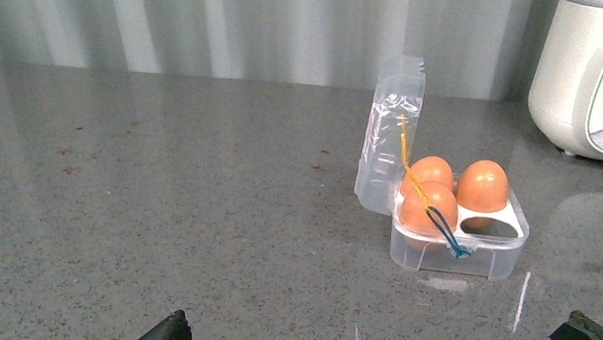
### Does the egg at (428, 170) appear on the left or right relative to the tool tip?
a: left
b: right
b

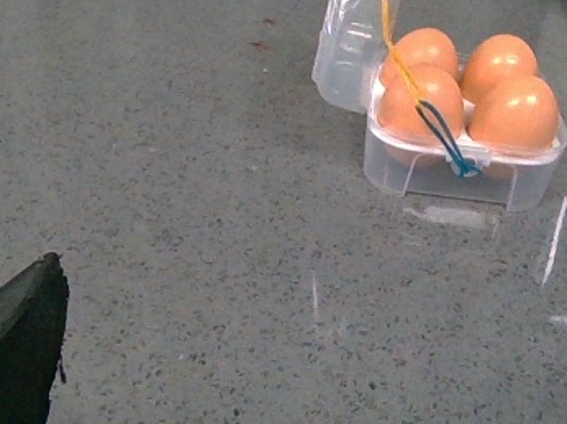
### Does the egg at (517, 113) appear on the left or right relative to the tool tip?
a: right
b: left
a

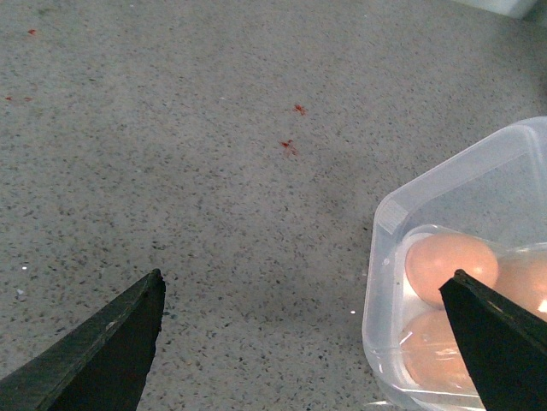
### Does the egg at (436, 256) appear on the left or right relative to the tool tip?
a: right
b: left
a

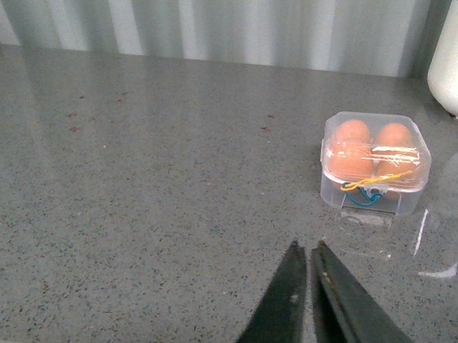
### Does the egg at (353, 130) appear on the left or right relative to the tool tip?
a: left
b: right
b

